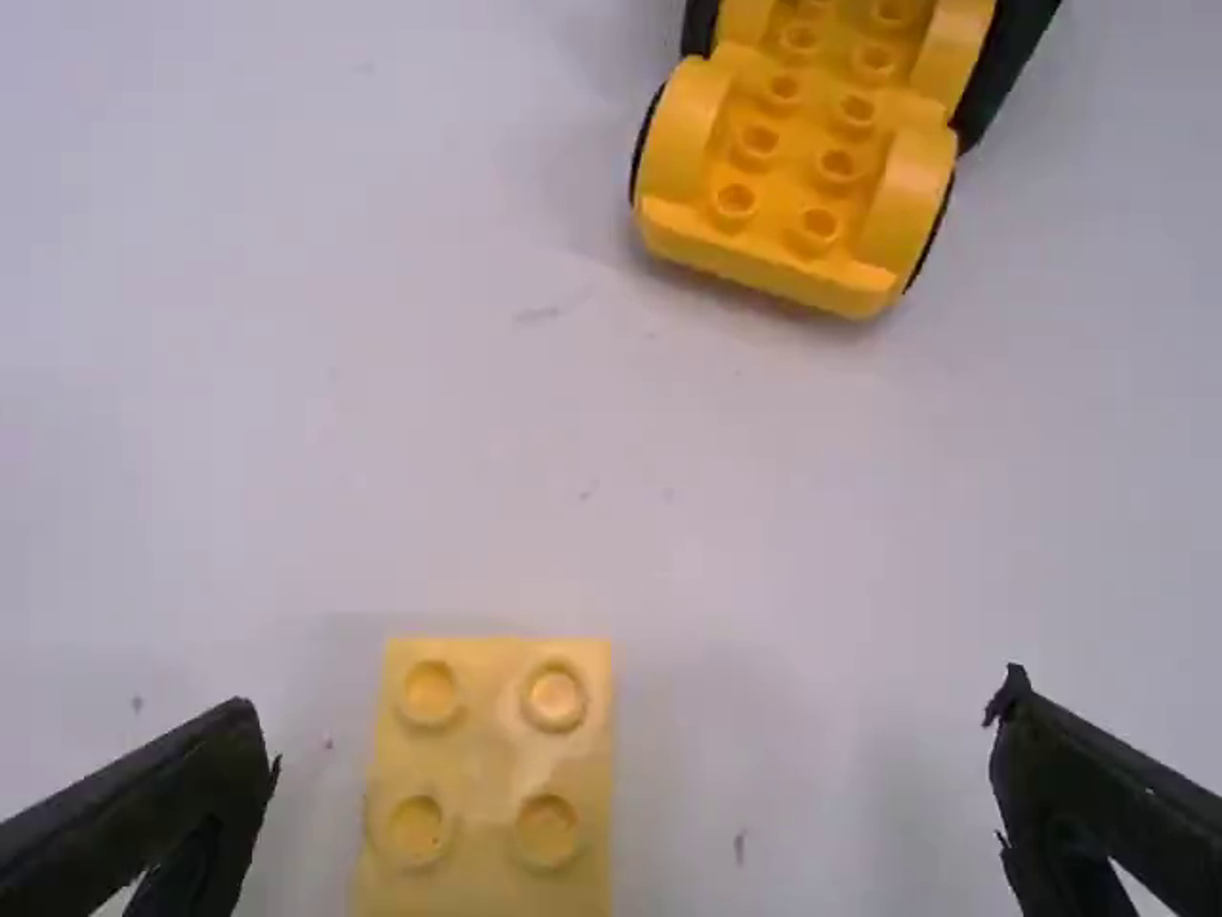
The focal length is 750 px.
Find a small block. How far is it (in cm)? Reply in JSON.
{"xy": [485, 763], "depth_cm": 9.7}
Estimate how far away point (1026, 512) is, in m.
0.140
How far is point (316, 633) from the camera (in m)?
0.124
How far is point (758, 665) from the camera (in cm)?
12.5
